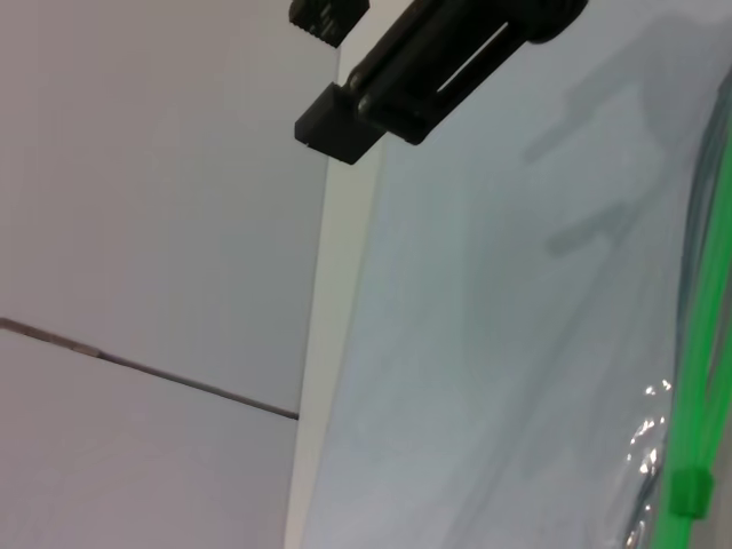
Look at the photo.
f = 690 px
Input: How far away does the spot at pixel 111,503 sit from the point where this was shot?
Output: I'd estimate 12.9 inches.
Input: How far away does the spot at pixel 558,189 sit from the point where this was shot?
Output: I'd estimate 12.2 inches.
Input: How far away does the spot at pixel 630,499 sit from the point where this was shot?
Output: I'd estimate 9.3 inches.
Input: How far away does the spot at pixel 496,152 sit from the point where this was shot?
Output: I'd estimate 13.9 inches.
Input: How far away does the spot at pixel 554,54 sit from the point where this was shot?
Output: I'd estimate 13.6 inches.
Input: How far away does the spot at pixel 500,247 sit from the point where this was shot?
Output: I'd estimate 12.9 inches.
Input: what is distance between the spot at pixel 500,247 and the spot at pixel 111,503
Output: That's roughly 8.6 inches.
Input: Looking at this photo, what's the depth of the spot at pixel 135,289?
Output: Maybe 14.1 inches.
